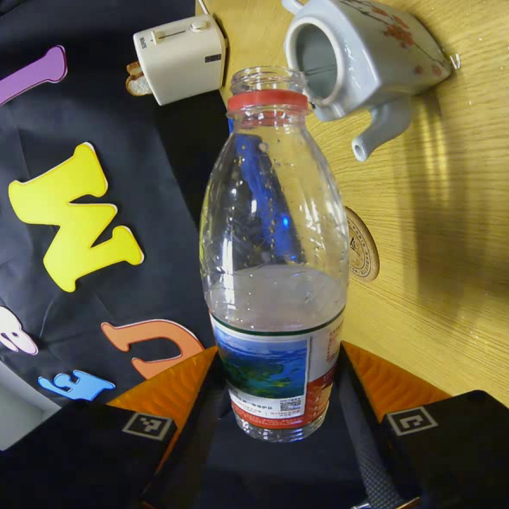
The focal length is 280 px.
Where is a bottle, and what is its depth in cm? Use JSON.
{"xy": [273, 233], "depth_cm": 9.0}
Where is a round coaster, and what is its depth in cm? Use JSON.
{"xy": [370, 270], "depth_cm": 30.1}
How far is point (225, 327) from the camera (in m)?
0.098
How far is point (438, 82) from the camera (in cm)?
10.7
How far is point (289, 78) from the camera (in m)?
0.093
